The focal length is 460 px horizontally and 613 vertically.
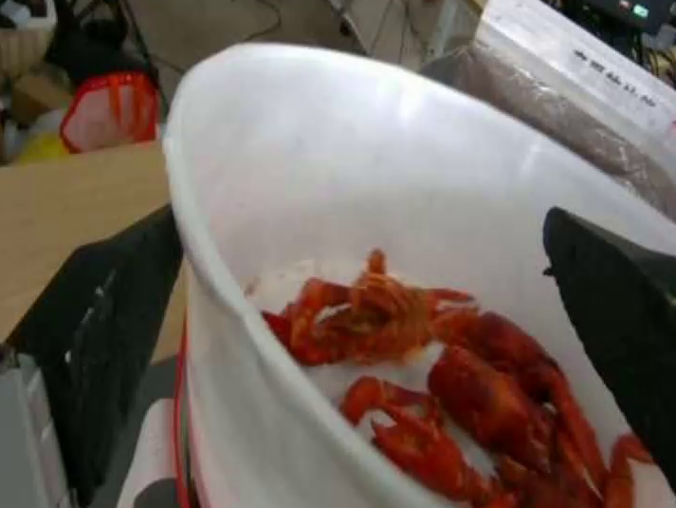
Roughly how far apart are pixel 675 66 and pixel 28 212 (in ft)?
5.643

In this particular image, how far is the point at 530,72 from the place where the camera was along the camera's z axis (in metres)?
0.298

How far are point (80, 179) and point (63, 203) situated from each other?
0.116 ft

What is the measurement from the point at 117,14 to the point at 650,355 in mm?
2264

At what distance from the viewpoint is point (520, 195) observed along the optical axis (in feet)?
0.728

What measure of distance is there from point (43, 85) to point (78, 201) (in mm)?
1222

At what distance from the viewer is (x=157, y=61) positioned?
2082 mm

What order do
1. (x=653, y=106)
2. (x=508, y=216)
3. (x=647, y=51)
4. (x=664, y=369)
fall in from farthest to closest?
(x=647, y=51), (x=653, y=106), (x=508, y=216), (x=664, y=369)

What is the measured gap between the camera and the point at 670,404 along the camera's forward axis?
0.301 feet

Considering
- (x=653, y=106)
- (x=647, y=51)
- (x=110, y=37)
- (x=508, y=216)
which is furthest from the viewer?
(x=110, y=37)

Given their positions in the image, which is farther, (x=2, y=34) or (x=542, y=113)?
(x=2, y=34)

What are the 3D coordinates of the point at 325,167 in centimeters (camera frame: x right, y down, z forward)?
(-0.6, -3.1, 22.0)

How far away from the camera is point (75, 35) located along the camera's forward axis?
179.8 centimetres

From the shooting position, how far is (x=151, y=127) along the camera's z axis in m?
1.415

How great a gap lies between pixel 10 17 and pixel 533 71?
190.4cm

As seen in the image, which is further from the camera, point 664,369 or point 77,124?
point 77,124

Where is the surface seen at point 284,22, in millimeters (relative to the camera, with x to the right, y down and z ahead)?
(-300, -997, 2595)

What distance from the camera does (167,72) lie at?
2.056 m

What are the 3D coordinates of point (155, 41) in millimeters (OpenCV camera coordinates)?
(-877, -768, 2166)

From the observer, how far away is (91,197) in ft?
1.810

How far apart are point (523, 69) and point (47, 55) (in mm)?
1900

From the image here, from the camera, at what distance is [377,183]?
230 mm

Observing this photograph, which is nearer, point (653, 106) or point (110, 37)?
point (653, 106)
